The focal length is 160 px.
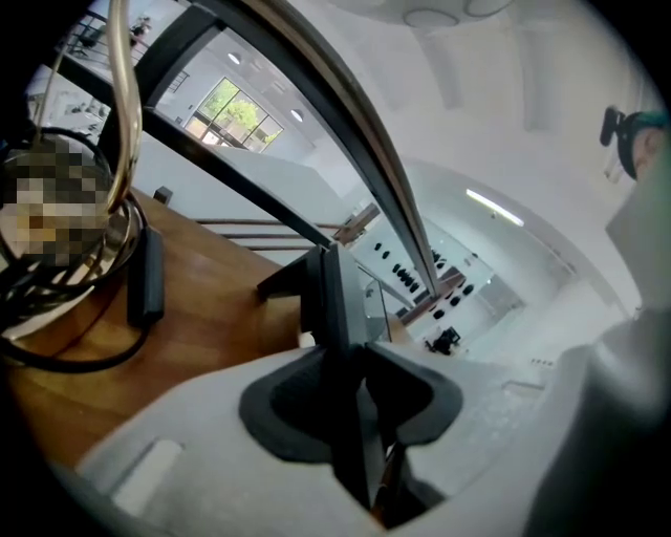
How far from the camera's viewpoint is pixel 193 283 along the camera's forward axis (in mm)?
142

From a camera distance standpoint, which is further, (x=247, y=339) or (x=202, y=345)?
(x=247, y=339)

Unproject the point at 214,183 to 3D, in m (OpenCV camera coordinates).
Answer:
(-1.153, -0.763, 1.115)

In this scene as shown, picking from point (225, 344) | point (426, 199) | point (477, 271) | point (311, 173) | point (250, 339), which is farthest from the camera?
point (426, 199)

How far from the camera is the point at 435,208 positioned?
3639 millimetres

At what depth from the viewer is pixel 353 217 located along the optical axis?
2.385 m

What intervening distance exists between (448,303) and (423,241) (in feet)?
11.360

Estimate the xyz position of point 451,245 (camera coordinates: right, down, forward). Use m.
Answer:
(2.677, -0.502, 3.383)

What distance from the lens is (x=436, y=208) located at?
11.883 feet

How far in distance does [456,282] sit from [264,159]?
89.78 inches

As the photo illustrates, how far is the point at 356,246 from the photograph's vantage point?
16.229 feet

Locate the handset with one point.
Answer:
(333,314)

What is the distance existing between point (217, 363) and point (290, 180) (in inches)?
74.98

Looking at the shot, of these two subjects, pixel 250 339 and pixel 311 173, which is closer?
pixel 250 339

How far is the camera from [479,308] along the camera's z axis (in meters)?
3.309

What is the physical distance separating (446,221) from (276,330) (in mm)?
4367

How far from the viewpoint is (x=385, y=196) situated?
361 millimetres

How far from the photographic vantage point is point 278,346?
0.581ft
